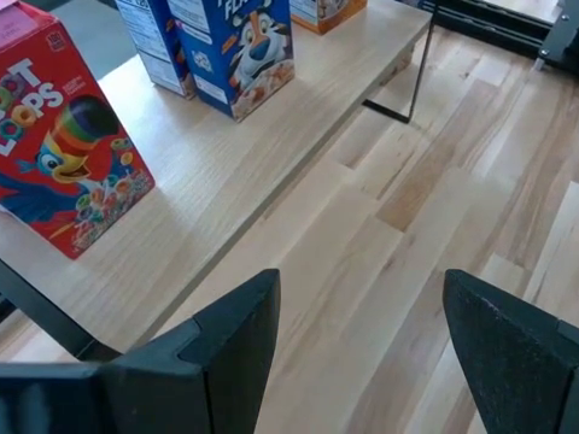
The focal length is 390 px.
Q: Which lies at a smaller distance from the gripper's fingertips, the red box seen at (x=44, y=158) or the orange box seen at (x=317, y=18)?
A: red box
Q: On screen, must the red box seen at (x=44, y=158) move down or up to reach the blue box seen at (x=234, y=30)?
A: up
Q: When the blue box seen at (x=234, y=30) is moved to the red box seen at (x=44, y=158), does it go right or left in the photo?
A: left
